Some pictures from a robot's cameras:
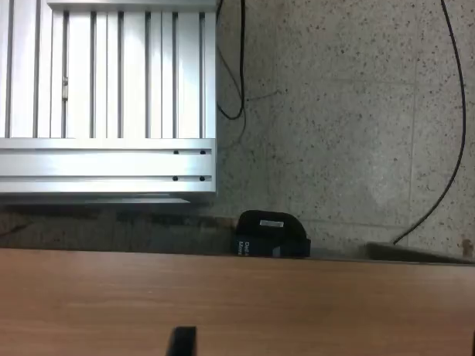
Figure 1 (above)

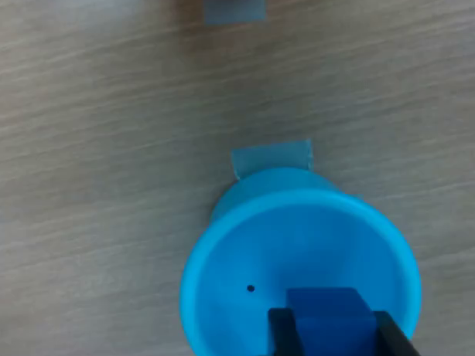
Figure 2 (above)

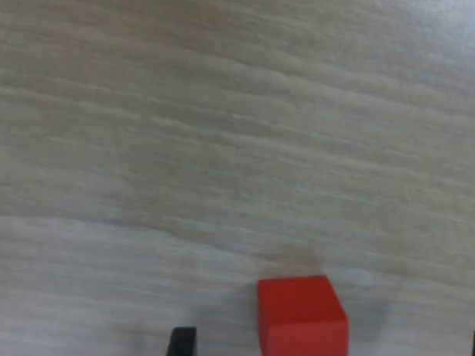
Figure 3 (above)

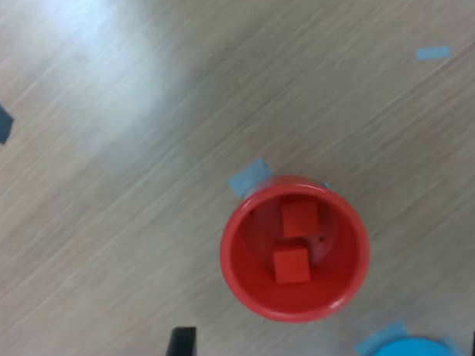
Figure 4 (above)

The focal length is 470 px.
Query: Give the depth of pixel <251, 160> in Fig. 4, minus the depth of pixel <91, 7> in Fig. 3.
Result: 23.2 cm
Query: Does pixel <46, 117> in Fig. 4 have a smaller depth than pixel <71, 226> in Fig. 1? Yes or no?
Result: yes
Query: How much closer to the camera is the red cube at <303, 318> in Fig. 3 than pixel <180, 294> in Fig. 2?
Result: 5.2 cm
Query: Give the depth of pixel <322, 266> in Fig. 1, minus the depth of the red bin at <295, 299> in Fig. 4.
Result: 24.1 cm
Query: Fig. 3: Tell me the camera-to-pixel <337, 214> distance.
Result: 16.0 cm
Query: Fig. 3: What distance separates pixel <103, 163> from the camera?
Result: 14.8 cm
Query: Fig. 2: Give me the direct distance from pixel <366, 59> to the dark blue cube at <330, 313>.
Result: 14.6 cm
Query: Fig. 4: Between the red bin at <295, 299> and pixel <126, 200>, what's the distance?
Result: 15.2 cm
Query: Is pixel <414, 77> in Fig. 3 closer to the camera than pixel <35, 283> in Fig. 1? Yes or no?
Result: yes
